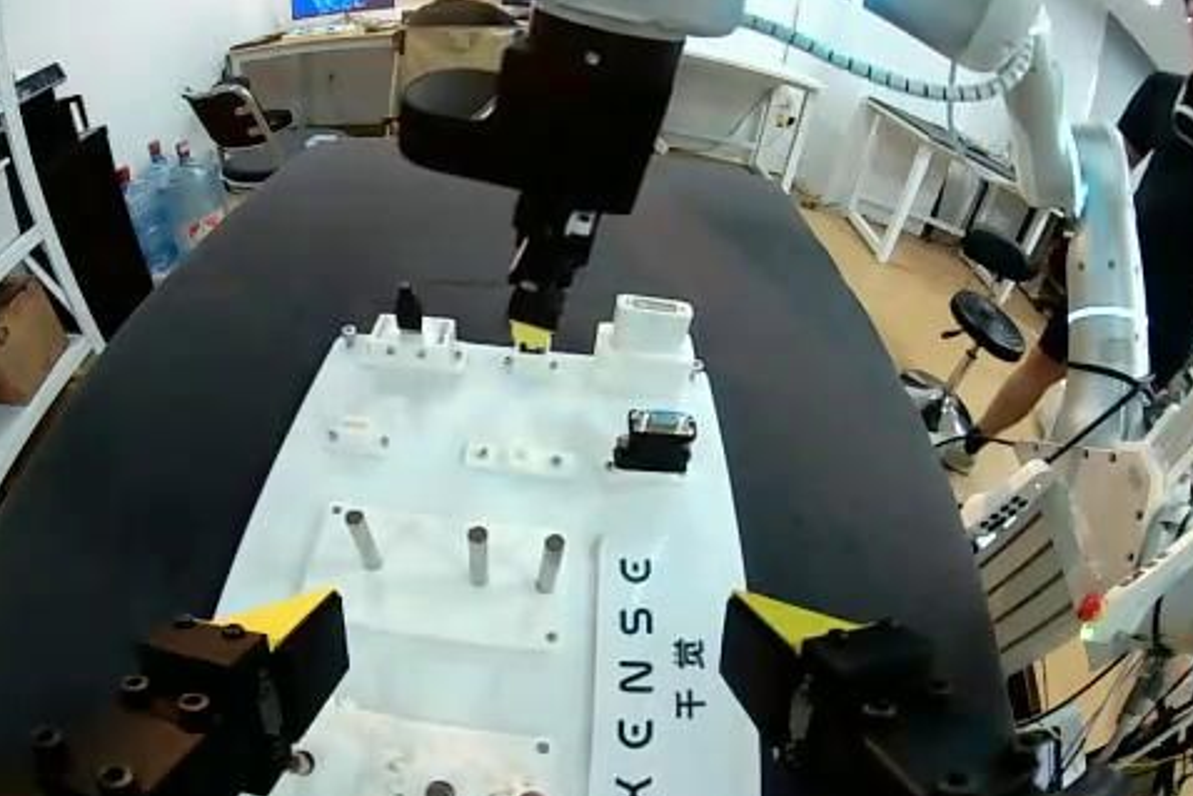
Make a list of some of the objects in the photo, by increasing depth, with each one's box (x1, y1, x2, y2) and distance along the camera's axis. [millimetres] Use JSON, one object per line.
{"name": "metal peg", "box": [537, 534, 567, 594], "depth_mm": 204}
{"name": "metal peg", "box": [344, 509, 382, 571], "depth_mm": 206}
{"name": "white plastic connector block", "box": [594, 294, 696, 392], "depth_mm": 307}
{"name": "white plastic connector block", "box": [362, 314, 464, 374], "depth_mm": 319}
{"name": "office chair", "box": [182, 80, 339, 197], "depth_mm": 948}

